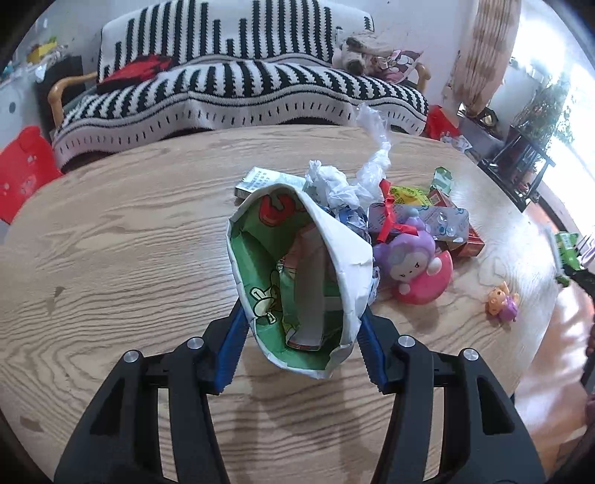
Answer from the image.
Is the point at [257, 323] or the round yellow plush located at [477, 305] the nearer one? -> Not visible
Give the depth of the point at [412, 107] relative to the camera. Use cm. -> 80.1
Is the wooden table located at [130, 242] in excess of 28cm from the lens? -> No
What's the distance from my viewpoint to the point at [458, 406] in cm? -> 4.6
